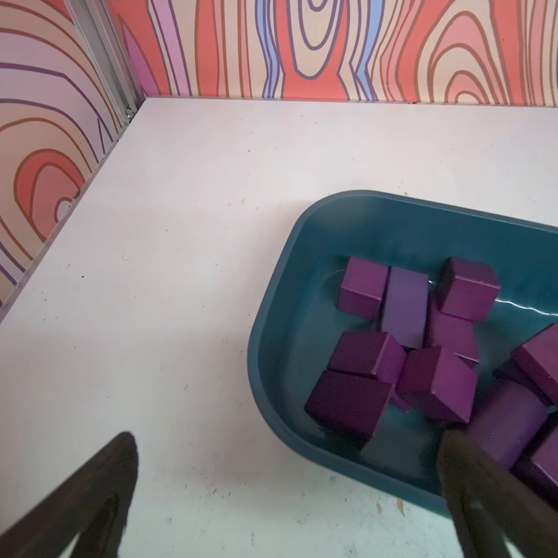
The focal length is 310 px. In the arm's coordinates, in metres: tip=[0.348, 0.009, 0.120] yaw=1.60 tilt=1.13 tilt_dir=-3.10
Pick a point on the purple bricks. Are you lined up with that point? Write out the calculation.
Purple bricks: pixel (439, 381)
Going straight down, the gripper lands at: (290, 490)
Gap right in the picture ≈ 0.082 m
Gap up in the picture ≈ 0.044 m
Picture right, in the arm's axes = (cos(yaw), sin(yaw)) = (cos(1.60), sin(1.60)) = (-0.029, 1.000)
Picture up, in the arm's axes = (-sin(yaw), cos(yaw)) = (-1.000, -0.029)
Move = gap right · picture right + gap up · picture up = 0.082 · (-0.029, 1.000) + 0.044 · (-1.000, -0.029) = (-0.046, 0.081) m
Target = tip + move = (0.348, 0.009) + (-0.046, 0.081) = (0.302, 0.090) m
Length of the move = √((-0.046)² + 0.081²) = 0.093 m
Lined up (within 0.02 m)? 0.093 ≥ 0.02, so no
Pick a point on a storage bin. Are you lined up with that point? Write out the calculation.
Storage bin: pixel (444, 227)
Going straight down, the gripper lands at: (290, 490)
Gap right in the picture ≈ 0.106 m
Gap up in the picture ≈ 0.137 m
Picture right, in the arm's axes = (cos(yaw), sin(yaw)) = (cos(1.60), sin(1.60)) = (-0.029, 1.000)
Picture up, in the arm's axes = (-sin(yaw), cos(yaw)) = (-1.000, -0.029)
Move = gap right · picture right + gap up · picture up = 0.106 · (-0.029, 1.000) + 0.137 · (-1.000, -0.029) = (-0.140, 0.102) m
Target = tip + move = (0.348, 0.009) + (-0.140, 0.102) = (0.208, 0.111) m
Length of the move = √((-0.140)² + 0.102²) = 0.173 m
Lined up (within 0.02 m)? 0.173 ≥ 0.02, so no
